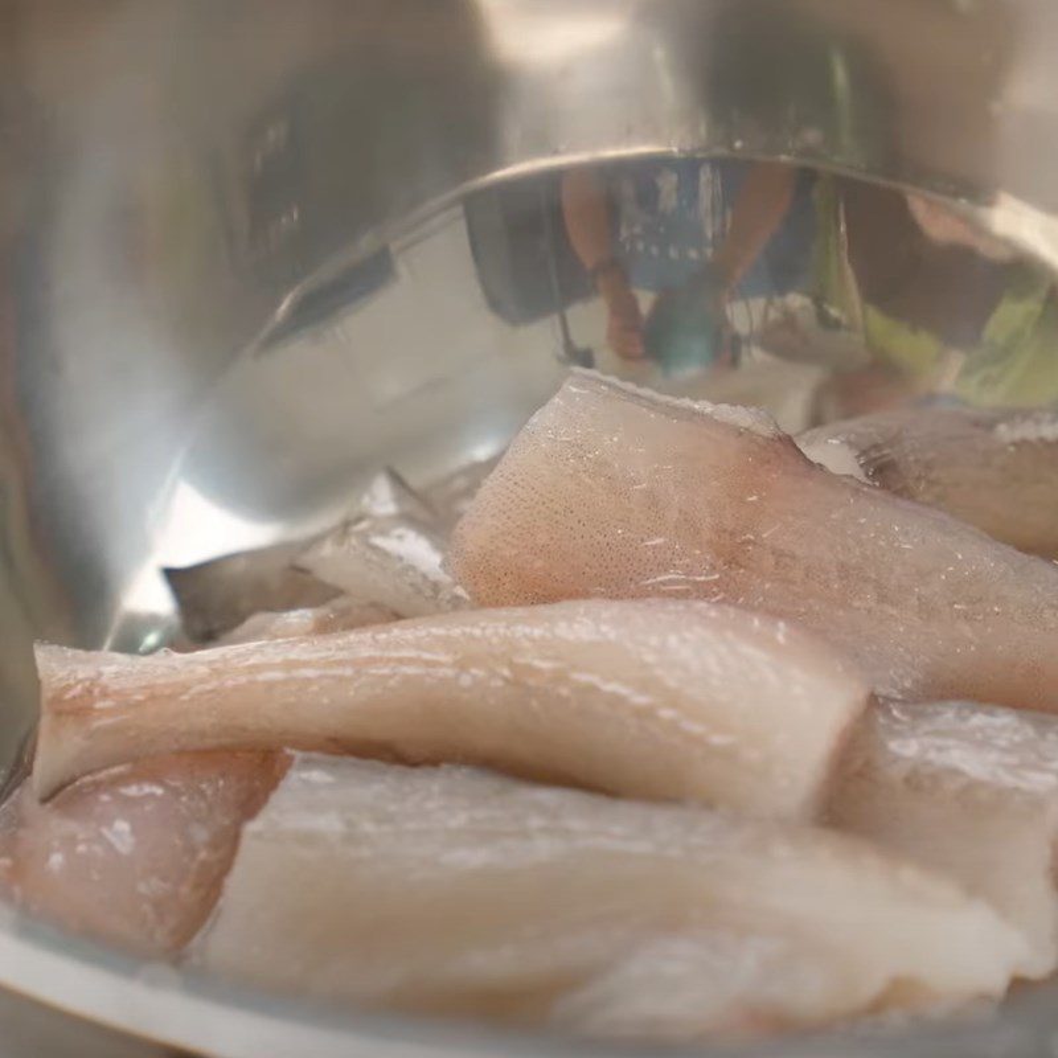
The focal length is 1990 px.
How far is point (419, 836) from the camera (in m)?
0.30
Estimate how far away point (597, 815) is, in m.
0.29
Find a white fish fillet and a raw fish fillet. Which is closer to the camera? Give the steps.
White fish fillet: at (581, 910), depth ≈ 28.0 cm
Raw fish fillet: at (489, 698), depth ≈ 32.2 cm
Comparison: 28.0 < 32.2
Closer to the camera: white fish fillet
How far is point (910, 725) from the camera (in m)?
0.32
